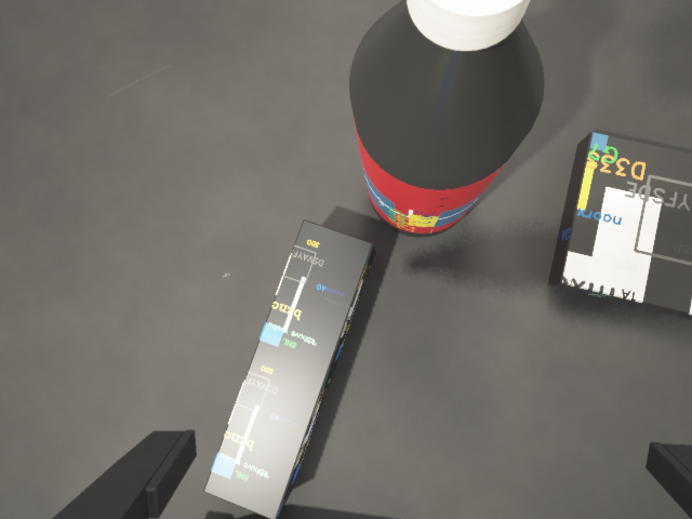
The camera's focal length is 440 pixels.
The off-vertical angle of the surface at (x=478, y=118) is 29 degrees.
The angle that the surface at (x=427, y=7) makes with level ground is 90 degrees.
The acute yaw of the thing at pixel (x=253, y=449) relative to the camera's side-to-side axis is 70 degrees.
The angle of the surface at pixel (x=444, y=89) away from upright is 29 degrees.
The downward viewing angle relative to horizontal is 81 degrees.
